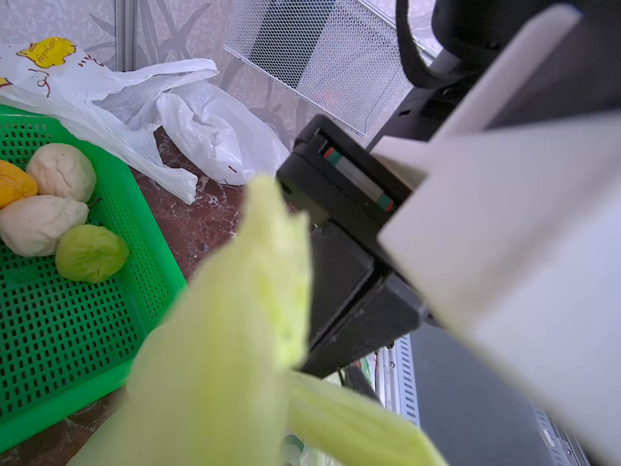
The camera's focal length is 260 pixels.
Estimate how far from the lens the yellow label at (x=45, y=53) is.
12.8 in
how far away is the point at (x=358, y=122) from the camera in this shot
23.9 in
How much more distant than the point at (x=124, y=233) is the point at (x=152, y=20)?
10.2 in
